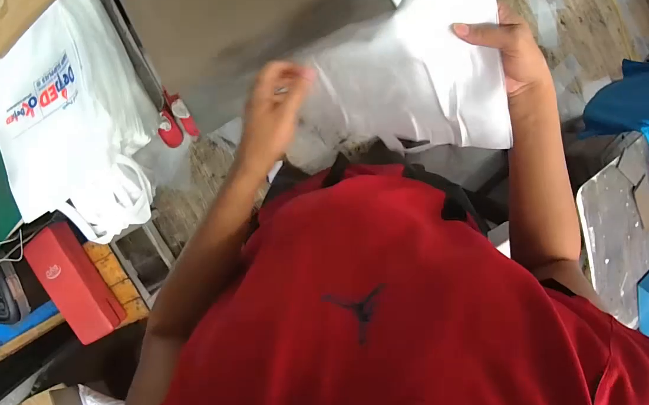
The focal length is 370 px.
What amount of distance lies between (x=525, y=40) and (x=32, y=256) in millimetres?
1350

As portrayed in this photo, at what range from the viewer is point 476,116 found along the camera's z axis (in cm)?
36.2

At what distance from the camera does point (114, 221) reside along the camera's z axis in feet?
2.10

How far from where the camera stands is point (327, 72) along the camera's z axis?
42.0 cm

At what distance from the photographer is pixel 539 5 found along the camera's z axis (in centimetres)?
127.7

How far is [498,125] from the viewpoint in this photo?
35.8cm

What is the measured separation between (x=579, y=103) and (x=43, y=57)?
6.494 ft

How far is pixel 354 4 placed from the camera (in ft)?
1.58

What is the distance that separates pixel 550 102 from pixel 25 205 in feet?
2.86

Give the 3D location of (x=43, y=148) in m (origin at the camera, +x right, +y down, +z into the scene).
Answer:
(-0.535, -0.095, 0.540)

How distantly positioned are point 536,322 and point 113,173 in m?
0.66

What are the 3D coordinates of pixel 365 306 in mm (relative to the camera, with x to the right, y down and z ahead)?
(30, 75, 254)

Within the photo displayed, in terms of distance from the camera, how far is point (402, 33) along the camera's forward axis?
0.31 metres

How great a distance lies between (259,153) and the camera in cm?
38.4

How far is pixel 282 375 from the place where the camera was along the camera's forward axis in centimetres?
20.4

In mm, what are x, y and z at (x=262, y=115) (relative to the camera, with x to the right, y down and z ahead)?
(-66, -93, 378)
